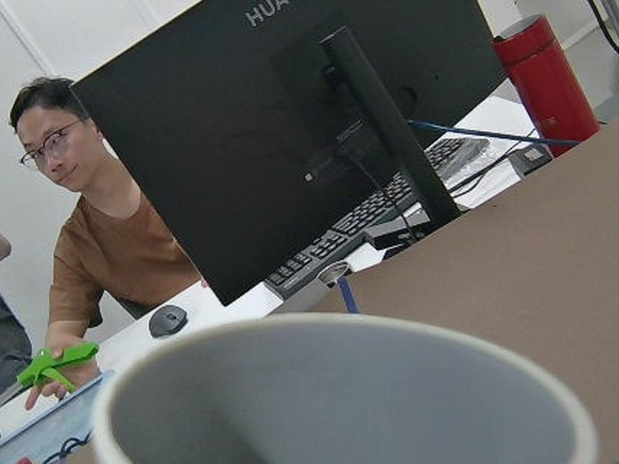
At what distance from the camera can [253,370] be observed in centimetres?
15.1

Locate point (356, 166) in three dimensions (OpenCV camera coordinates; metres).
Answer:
(0.060, -0.084, 0.866)

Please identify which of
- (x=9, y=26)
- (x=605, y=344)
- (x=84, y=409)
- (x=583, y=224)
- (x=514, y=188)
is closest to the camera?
(x=605, y=344)

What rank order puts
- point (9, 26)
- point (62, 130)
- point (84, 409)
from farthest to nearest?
point (9, 26)
point (62, 130)
point (84, 409)

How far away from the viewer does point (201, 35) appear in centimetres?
75.8

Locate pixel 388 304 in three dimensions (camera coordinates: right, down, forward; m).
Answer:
(0.077, 0.071, 0.660)

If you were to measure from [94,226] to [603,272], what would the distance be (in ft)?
4.38

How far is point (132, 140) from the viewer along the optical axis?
0.74 meters

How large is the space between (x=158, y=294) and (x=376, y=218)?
2.398 feet

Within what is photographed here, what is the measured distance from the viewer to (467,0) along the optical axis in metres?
0.93

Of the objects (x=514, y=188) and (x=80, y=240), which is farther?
(x=80, y=240)

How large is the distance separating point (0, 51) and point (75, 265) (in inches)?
48.58

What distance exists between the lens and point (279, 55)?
80.2cm

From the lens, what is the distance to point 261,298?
3.843ft

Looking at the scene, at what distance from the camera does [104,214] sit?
5.286ft

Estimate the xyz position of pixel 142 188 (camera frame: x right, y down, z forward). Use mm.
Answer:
(-190, -50, 752)

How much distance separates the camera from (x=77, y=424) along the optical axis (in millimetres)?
1069

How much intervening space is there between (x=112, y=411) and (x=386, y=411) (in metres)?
0.06

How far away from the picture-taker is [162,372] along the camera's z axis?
0.14 m

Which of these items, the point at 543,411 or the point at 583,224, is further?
the point at 583,224

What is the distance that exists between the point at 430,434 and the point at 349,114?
72.9 centimetres

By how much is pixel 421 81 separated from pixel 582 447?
32.52 inches

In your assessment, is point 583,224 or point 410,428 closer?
point 410,428
